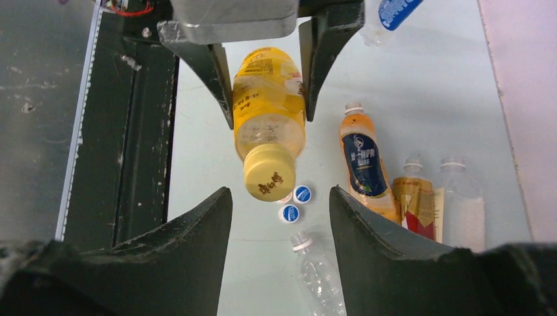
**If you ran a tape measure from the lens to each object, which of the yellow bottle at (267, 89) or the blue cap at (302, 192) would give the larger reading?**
the blue cap

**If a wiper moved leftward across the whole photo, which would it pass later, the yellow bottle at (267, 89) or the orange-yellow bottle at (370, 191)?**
the yellow bottle

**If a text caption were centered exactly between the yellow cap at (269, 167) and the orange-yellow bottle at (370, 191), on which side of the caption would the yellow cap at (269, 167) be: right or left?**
left

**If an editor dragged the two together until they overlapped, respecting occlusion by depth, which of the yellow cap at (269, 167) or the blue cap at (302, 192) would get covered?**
the blue cap

